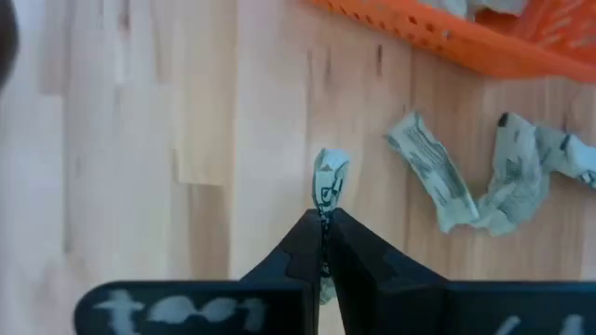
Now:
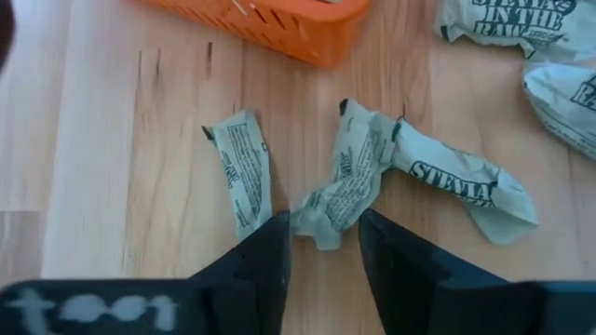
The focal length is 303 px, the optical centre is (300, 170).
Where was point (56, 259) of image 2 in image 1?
[243, 225]
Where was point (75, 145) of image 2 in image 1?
[252, 132]
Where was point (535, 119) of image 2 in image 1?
out of view
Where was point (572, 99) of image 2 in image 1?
out of view
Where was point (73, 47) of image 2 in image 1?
[241, 42]
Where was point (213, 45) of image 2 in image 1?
[383, 47]
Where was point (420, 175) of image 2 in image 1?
[587, 181]
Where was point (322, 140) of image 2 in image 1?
[486, 141]
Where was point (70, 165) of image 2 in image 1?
[248, 149]
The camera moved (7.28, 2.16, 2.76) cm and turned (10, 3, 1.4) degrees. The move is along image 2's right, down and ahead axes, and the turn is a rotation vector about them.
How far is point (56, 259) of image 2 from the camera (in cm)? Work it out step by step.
In image 1: (243, 225)
Lens distortion: small
Corrected for the turn = (243, 225) rotated by (-10, -3, -1.4) degrees = (225, 285)
Shift in x = 225 − 56 = 169 px
Pixels from centre = 225 − 300 = -75 px
Depth = (focal length × move right − pixels from centre × move ahead) / shift = (303 × 7.28 − (-75) × 2.76) / 169 = (2205.84 − (-207)) / 169 = 2412.84 / 169 = 14.3 cm
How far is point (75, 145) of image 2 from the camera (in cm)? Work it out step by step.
In image 1: (252, 132)
Lens distortion: small
Corrected for the turn = (252, 132) rotated by (-10, -3, -1.4) degrees = (236, 186)
Shift in x = 236 − 75 = 161 px
Pixels from centre = 236 − 300 = -64 px
Depth = (focal length × move right − pixels from centre × move ahead) / shift = (303 × 7.28 − (-64) × 2.76) / 161 = (2205.84 − (-176.64)) / 161 = 2382.48 / 161 = 14.8 cm
